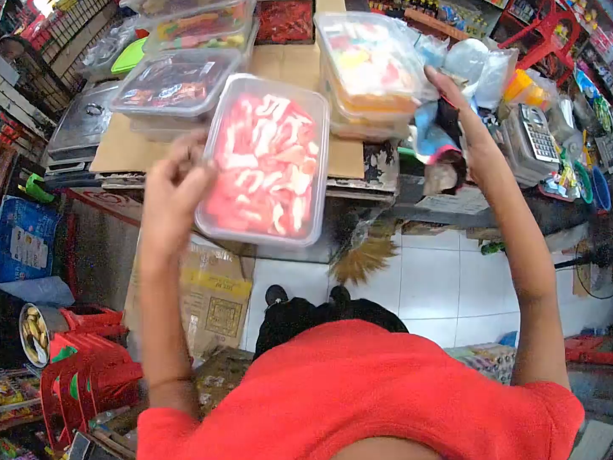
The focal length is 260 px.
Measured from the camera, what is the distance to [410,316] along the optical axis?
1.29 meters

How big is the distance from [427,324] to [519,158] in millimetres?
1000

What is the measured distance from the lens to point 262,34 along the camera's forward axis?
0.37 metres

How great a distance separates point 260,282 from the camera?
1.34 meters

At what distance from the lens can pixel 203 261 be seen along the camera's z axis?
53.68 inches

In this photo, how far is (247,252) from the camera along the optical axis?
1.32 meters

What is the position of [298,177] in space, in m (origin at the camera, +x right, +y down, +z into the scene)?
(-0.007, -0.050, 0.246)

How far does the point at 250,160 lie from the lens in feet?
0.78

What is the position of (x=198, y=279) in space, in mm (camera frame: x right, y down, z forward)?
(-605, 281, 1353)

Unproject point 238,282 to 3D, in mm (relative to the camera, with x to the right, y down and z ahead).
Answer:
(-362, 282, 1338)

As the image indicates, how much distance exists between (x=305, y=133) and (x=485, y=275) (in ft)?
5.26

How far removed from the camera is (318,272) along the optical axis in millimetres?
1328

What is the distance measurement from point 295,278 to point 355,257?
33.1 cm

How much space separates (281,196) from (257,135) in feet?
0.22

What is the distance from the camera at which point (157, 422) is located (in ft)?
0.53

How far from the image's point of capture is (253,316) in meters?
1.30
